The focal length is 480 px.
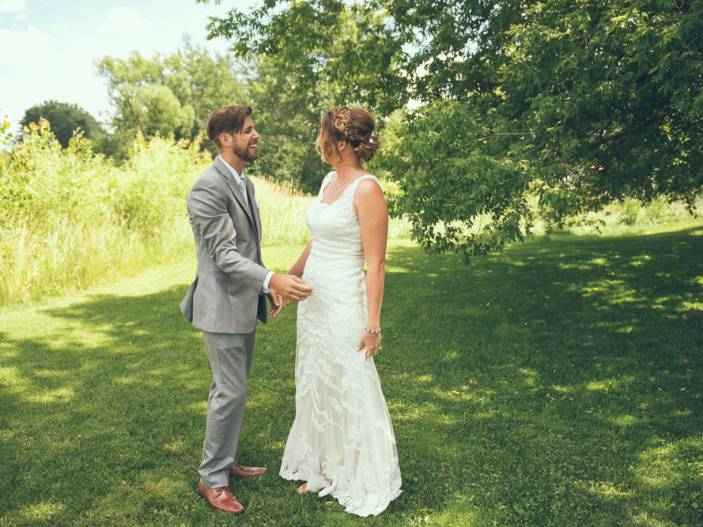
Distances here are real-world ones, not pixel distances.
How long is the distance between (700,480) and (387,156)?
18.8 ft

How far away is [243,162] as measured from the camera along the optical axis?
3.08m

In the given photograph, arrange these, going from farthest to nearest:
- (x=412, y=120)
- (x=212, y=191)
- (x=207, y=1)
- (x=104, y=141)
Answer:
(x=104, y=141) > (x=207, y=1) > (x=412, y=120) > (x=212, y=191)

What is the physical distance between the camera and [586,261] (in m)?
10.7

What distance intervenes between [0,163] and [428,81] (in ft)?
26.1

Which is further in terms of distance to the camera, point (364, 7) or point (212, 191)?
point (364, 7)

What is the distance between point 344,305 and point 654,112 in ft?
20.5

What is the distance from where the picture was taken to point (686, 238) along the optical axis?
12288 mm

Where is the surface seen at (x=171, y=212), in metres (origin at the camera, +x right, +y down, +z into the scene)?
(-4.98, -1.40, 13.00)

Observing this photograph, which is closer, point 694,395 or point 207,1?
point 694,395

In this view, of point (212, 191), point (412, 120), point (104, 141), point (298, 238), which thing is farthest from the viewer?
point (104, 141)

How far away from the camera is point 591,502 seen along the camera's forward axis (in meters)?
3.13

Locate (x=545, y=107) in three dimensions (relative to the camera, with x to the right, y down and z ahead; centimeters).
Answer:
(214, -173, 532)

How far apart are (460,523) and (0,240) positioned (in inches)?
350

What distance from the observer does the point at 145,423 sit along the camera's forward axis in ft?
14.0

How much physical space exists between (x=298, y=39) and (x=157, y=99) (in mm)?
39174

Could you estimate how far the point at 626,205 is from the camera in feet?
59.5

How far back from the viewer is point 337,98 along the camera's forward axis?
9.74 metres

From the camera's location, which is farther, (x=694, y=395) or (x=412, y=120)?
(x=412, y=120)

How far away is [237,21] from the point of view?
383 inches

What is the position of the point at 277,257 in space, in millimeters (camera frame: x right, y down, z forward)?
(-2042, -174, 12987)

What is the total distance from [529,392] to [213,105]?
53333 millimetres

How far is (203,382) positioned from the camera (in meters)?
5.22
